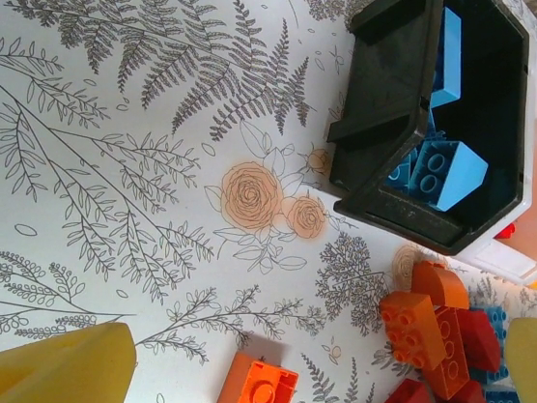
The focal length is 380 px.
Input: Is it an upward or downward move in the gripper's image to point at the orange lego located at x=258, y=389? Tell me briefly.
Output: Down.
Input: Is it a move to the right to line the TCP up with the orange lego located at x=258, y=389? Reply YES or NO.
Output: NO
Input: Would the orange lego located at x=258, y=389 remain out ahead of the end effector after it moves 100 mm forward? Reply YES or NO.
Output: NO
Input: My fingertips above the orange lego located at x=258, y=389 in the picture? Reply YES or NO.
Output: YES.
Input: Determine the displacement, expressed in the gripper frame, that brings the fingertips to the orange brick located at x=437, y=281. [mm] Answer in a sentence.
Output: The gripper should go 91 mm to the right, 106 mm down and 157 mm forward.
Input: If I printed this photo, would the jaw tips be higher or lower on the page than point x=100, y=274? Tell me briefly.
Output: In the photo, the jaw tips appear lower than point x=100, y=274.
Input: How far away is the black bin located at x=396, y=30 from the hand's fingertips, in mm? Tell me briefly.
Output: Roughly 212 mm.
